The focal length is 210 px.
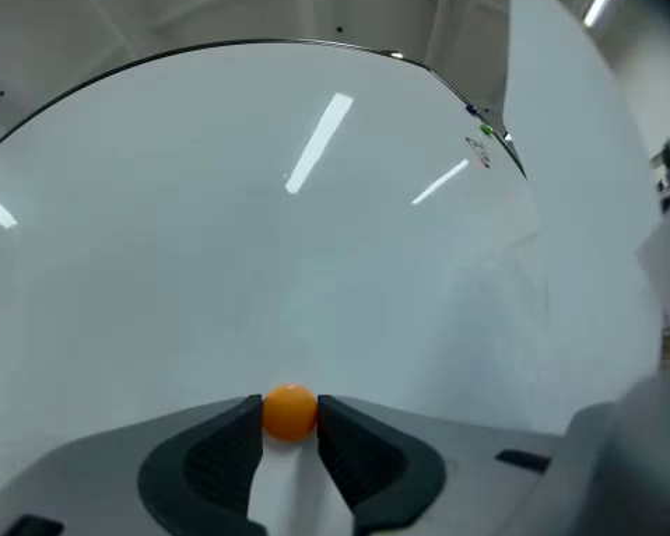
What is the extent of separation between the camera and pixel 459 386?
0.14 meters

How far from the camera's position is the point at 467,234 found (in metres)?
0.20

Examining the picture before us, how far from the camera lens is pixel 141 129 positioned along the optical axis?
13.8cm

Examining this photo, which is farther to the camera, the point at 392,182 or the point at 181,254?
the point at 392,182

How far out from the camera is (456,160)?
24.8 centimetres

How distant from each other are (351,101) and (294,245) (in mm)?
221

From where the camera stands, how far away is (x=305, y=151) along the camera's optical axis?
17.2cm

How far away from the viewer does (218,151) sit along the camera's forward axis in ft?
0.49

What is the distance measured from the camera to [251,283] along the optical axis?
0.385ft

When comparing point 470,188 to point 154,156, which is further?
point 470,188

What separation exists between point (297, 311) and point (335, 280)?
31 mm

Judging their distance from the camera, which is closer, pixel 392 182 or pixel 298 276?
pixel 298 276

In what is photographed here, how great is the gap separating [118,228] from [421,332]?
0.23 metres

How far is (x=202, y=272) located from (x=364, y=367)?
0.11 meters

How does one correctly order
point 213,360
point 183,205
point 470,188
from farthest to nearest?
point 470,188
point 183,205
point 213,360

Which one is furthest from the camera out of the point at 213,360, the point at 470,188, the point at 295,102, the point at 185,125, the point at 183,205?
the point at 470,188

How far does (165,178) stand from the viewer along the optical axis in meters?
0.13

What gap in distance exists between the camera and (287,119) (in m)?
0.19

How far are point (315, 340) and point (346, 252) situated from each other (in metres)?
0.06

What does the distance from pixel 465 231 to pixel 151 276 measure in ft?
0.84

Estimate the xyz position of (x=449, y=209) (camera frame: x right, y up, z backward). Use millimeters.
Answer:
(112, 58, -200)

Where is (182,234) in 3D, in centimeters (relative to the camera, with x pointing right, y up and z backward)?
(-9.7, 2.5, -11.5)

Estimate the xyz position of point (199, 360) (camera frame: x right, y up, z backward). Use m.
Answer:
(-0.073, -0.050, -0.092)
